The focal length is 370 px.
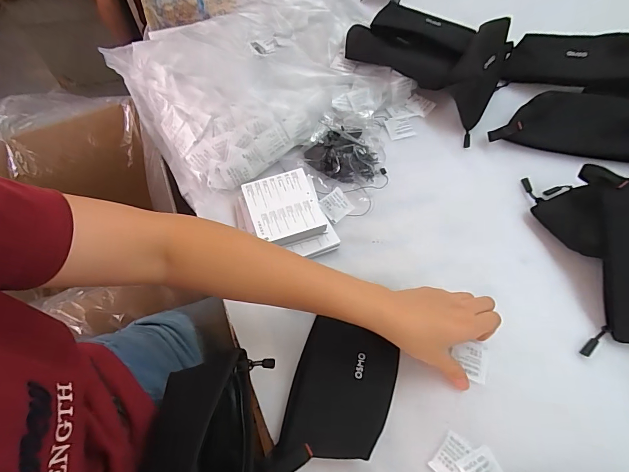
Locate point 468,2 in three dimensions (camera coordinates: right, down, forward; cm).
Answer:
(36.6, -56.4, 91.7)

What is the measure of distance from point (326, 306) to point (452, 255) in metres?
0.214

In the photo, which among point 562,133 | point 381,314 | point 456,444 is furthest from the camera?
point 562,133

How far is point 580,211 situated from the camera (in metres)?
0.494

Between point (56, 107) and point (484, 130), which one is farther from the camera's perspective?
point (56, 107)

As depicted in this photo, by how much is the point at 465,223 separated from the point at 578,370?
0.665 ft

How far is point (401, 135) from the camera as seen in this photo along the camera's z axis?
60.1 cm

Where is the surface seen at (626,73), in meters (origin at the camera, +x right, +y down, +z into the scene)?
(0.470, -0.247, 0.598)

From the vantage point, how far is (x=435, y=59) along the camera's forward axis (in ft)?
2.064

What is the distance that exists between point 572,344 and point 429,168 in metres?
0.284

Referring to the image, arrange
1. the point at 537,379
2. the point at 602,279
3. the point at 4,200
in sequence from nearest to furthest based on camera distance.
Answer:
the point at 4,200
the point at 537,379
the point at 602,279

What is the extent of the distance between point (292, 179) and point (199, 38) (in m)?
0.324

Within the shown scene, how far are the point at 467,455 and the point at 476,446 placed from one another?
0.58 inches

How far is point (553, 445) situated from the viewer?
394 millimetres

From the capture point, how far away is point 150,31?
756 millimetres

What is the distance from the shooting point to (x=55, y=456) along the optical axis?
0.775 ft

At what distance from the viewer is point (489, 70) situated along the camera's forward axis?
61.4cm

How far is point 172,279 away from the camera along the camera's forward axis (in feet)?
1.052

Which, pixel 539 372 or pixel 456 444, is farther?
pixel 539 372

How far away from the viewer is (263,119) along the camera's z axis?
0.530 m

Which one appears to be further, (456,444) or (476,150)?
(476,150)

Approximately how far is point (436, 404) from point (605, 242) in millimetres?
289

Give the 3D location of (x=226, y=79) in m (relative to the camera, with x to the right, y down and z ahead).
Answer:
(-0.135, -0.238, 0.547)
